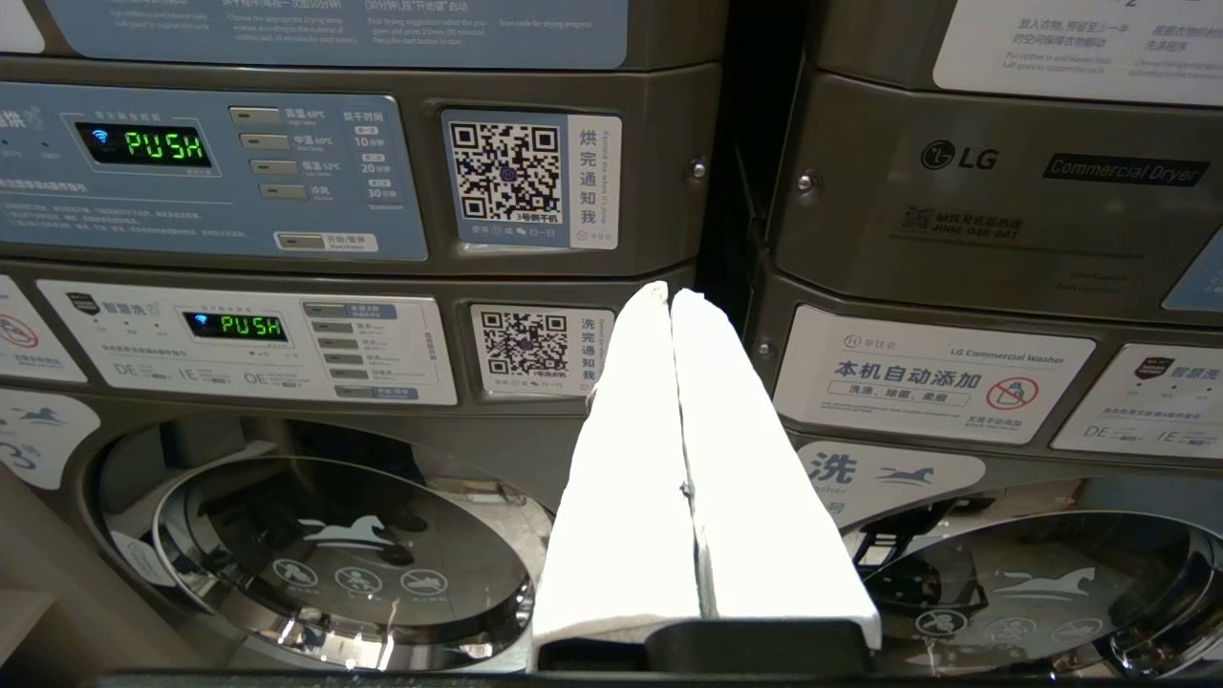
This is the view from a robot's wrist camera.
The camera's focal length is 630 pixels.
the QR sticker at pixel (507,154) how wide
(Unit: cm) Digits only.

6.1

